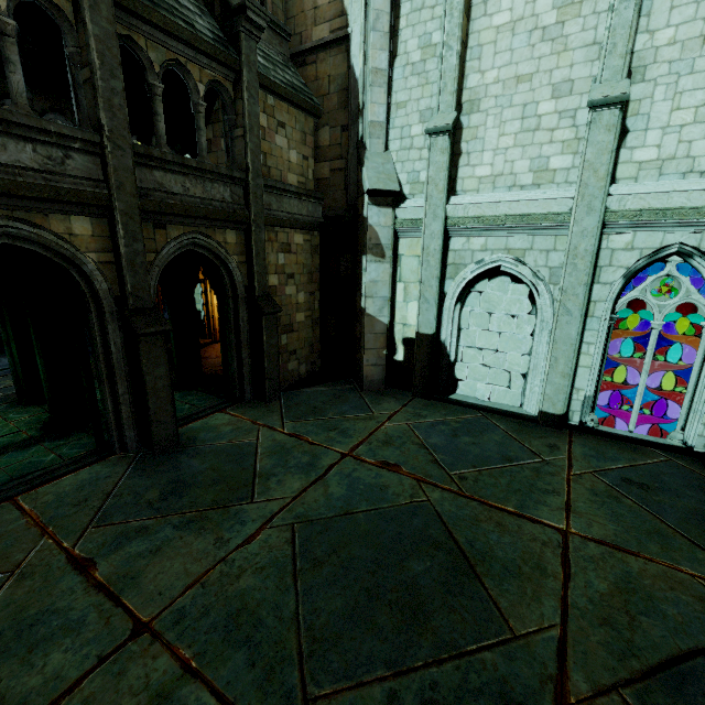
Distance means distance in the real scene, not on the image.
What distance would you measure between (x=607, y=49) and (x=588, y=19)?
967mm

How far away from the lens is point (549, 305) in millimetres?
8570

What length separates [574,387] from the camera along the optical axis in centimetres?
861

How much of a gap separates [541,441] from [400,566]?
5.12 meters

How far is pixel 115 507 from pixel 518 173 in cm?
1075

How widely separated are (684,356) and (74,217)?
40.6ft

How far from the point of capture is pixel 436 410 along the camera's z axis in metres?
9.75

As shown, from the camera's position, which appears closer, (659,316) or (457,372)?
(659,316)

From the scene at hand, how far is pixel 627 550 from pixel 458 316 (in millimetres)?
6330

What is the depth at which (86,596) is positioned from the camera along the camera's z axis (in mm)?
4297

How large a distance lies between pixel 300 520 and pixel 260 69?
1011 centimetres

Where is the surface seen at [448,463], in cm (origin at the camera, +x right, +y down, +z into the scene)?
(198, 227, 724)

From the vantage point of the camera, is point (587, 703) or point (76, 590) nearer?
point (587, 703)

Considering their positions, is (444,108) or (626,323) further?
(444,108)

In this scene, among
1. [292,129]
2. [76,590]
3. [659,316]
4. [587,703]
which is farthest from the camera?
[292,129]

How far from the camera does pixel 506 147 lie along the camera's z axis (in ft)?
27.8

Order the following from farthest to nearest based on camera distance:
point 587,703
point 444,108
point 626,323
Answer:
point 444,108
point 626,323
point 587,703

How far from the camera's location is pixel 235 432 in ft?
27.3

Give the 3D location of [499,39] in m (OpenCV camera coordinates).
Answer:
(3.44, -7.33, 8.24)

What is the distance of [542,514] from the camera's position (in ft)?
19.1

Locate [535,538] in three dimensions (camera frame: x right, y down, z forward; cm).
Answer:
(277, 281, 533)

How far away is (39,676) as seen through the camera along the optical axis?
3.48 m

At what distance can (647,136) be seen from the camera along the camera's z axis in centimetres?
717
